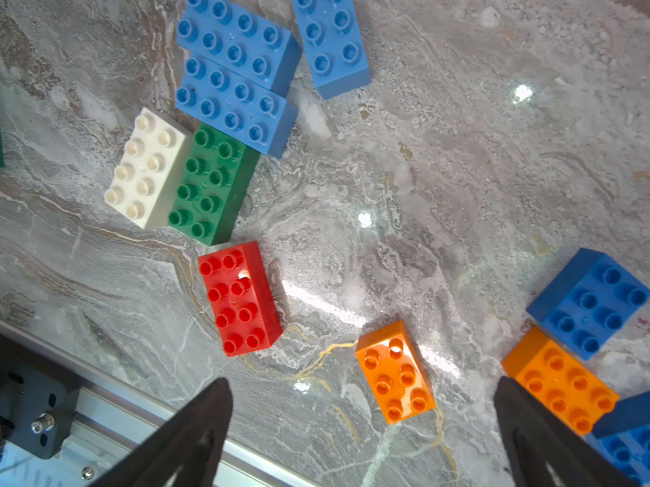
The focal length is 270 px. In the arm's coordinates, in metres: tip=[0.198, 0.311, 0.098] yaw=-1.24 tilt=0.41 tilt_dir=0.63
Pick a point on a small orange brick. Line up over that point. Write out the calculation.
Small orange brick: at (394, 370)
Spot straight below the gripper: (379, 310)
Gap right in the image ~ 0.010 m
Gap up in the image ~ -0.028 m
Image right, in the arm's axes = (cos(yaw), sin(yaw)) = (cos(-1.24), sin(-1.24)) = (0.325, -0.946)
Image up, in the arm's axes = (-sin(yaw), cos(yaw)) = (0.946, 0.325)
Move = gap right * image right + gap up * image up = 0.010 * (0.325, -0.946) + (-0.028) * (0.946, 0.325) = (-0.023, -0.019) m
Target = tip + move = (0.198, 0.311) + (-0.023, -0.019) = (0.175, 0.292) m
Distance to move = sqrt((-0.023)**2 + (-0.019)**2) = 0.030 m
Lined up already (within 0.02 m)? 0.030 >= 0.02, so no
